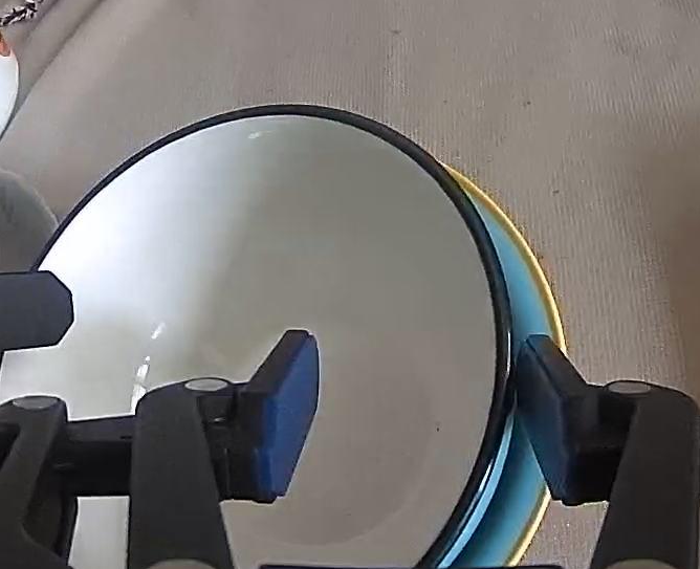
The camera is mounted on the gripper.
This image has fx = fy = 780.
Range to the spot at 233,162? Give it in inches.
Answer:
About 6.5in
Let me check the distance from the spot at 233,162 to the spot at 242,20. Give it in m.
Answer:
About 0.224m
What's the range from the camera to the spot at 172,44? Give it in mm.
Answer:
About 370mm
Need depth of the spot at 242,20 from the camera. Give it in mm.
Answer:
About 362mm
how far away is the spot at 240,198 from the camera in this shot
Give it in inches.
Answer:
About 6.6in
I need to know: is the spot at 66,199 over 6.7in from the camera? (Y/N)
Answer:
Y
